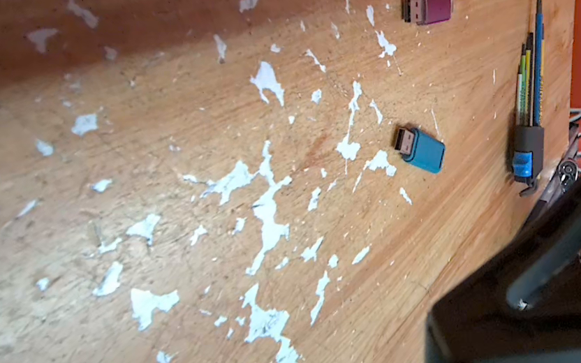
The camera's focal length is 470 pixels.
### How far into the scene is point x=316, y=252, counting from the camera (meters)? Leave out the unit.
0.226

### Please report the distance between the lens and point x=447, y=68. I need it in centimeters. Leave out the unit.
28.8

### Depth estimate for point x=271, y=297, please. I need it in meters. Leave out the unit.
0.212

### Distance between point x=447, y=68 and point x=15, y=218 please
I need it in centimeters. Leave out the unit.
23.0

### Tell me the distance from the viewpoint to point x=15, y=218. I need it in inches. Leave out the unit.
5.6

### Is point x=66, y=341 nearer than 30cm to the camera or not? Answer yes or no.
yes

